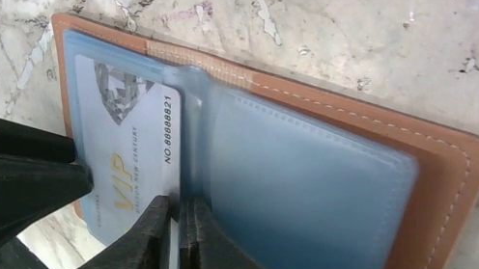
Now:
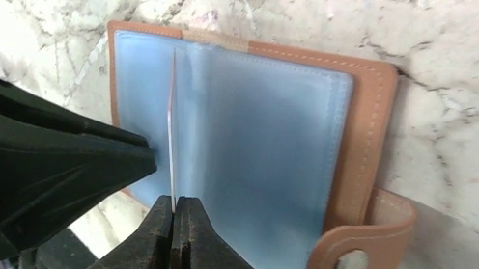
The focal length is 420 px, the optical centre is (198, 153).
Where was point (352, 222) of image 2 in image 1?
out of view
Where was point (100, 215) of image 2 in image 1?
[68, 244]
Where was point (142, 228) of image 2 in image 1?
on the gripper
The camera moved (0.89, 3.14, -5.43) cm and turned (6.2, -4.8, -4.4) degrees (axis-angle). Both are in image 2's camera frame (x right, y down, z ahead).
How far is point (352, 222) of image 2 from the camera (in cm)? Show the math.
Same point in image 1: out of view, so can't triangulate
Depth ≈ 14.3 cm
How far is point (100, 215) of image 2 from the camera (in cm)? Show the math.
Same point in image 1: (68, 244)
Lens distortion: small
Without the rotation = (68, 244) rotated by (-6.2, 4.8, 4.4) degrees = (94, 281)
Disparity in y = 281 − 215 = 66 px
Pixels from centre = 281 − 153 = 128 px
Depth = (focal length × move down − pixels from centre × move ahead) / disparity = (420 × 3.14 − 128 × (-5.43)) / 66 = (1318.8 − (-695.04)) / 66 = 2013.84 / 66 = 30.5 cm
